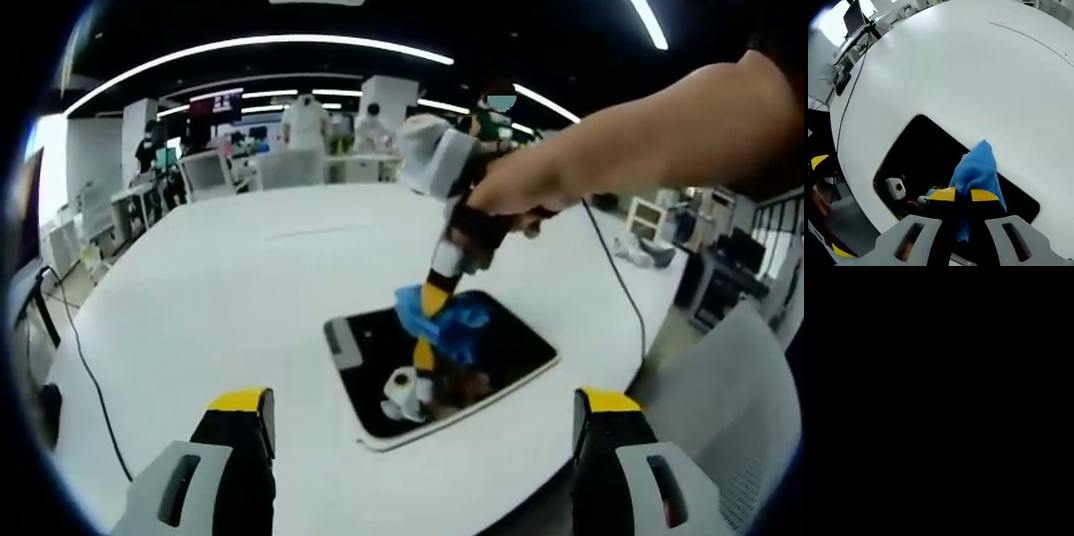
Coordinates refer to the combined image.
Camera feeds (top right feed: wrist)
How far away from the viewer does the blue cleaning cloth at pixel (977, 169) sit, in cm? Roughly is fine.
approximately 10 centimeters
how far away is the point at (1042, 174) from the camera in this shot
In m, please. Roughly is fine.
approximately 0.10 meters
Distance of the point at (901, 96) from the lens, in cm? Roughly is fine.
approximately 20 centimeters
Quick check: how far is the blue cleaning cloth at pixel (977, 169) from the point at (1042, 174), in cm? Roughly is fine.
approximately 10 centimeters
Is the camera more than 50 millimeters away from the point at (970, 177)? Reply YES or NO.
YES
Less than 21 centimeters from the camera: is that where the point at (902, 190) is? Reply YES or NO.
YES
